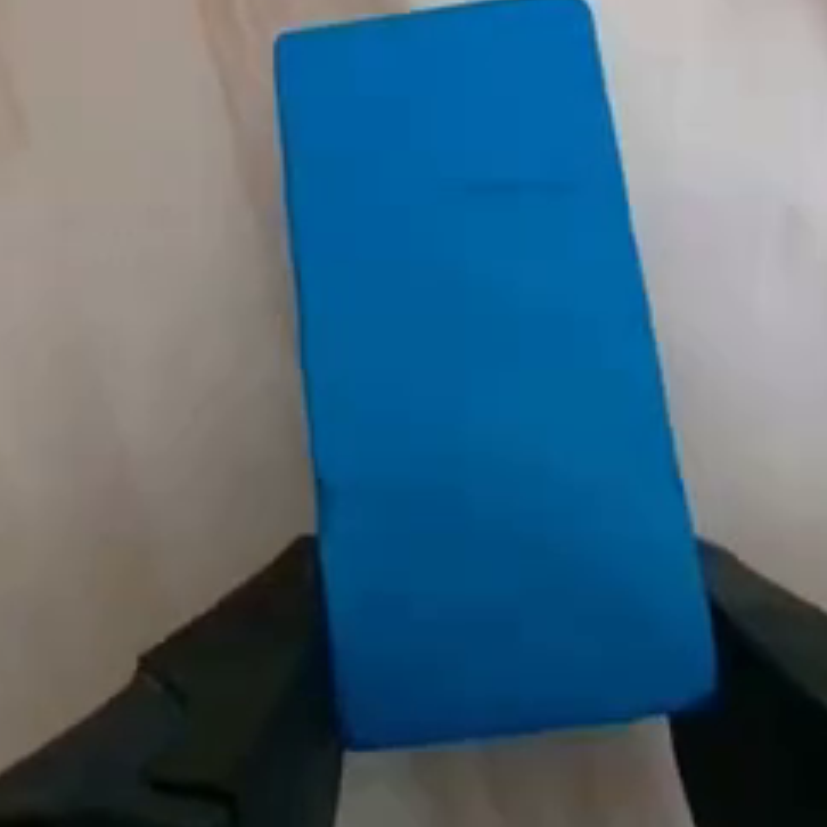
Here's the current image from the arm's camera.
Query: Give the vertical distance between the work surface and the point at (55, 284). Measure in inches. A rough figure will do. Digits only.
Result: 0
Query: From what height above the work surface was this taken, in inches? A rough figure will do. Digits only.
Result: 5
